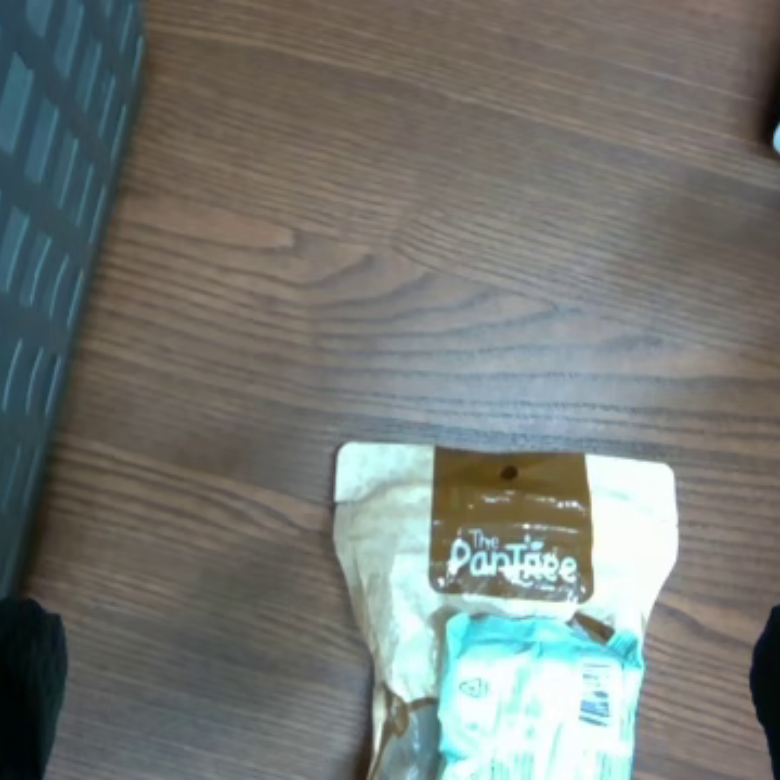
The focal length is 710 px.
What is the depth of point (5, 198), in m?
0.206
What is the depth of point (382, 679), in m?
0.291
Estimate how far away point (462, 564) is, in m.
0.294
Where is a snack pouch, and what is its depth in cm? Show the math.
Location: (505, 551)
Opposite edges: (355, 610), (645, 622)
Size in the image = √((645 - 355)² + (622 - 610)²) = 290 px
Physical size ≈ 12.4 cm
Distance = focal length · physical size / size in the image = 710 · 12.4 / 290 = 30.4 cm
